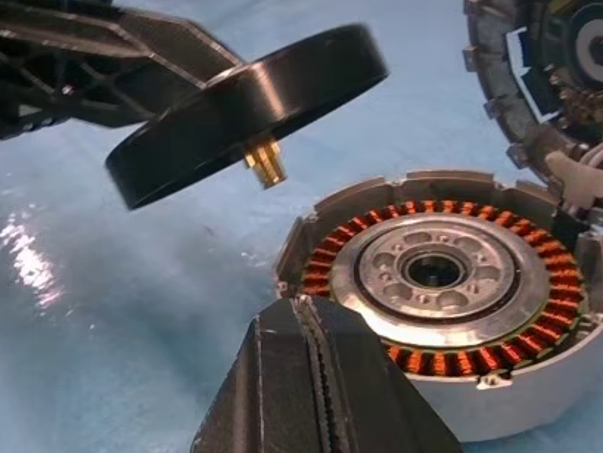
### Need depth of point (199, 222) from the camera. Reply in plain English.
Point (199, 222) is at a depth of 274mm.

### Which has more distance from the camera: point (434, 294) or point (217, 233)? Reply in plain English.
Between point (217, 233) and point (434, 294), the greater distance from the camera belongs to point (217, 233).

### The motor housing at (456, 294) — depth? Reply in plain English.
The motor housing at (456, 294) lies at roughly 173mm from the camera.

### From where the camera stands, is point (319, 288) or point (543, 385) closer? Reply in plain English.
Of point (543, 385) and point (319, 288), the one nearer the lens is point (543, 385).

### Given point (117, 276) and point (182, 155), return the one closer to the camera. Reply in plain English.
Of point (117, 276) and point (182, 155), the lower depth value goes to point (182, 155).

